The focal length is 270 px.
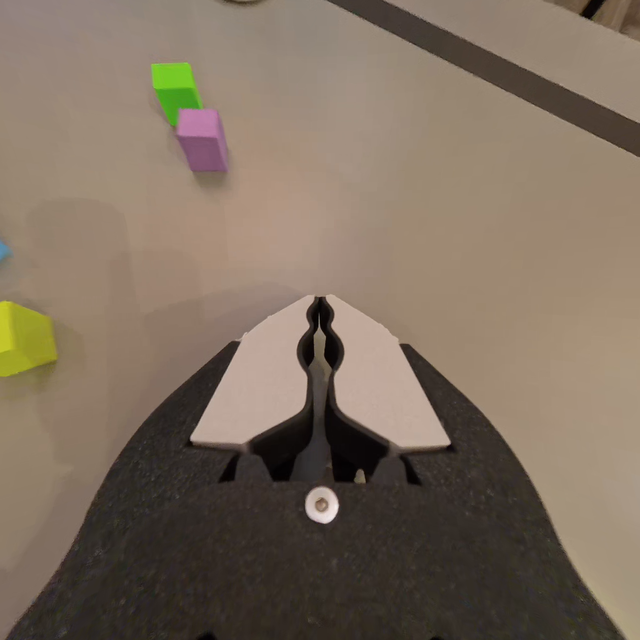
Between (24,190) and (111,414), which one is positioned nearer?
(111,414)

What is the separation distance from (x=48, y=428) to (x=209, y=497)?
145mm

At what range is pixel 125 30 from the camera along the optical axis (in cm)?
23.6

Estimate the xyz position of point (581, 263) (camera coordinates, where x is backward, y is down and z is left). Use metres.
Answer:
(-0.196, -0.042, -0.191)

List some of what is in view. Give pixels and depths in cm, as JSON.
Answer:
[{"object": "bench", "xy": [415, 207], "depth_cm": 20.1}]

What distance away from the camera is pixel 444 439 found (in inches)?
2.55

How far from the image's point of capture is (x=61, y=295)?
0.16 metres

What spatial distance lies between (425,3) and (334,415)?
445mm

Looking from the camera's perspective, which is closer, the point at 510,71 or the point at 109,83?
the point at 109,83

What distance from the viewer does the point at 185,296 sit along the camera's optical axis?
163 millimetres

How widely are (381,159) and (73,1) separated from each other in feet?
1.03

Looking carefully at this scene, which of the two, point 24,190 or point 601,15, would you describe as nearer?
point 24,190

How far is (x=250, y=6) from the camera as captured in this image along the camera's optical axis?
26.3 centimetres

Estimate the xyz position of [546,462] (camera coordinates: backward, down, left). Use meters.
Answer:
(-0.149, 0.079, -0.126)

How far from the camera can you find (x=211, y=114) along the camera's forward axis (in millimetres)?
178

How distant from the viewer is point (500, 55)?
27.2 cm

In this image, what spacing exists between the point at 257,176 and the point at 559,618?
23.2 centimetres

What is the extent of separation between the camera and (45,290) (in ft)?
0.52
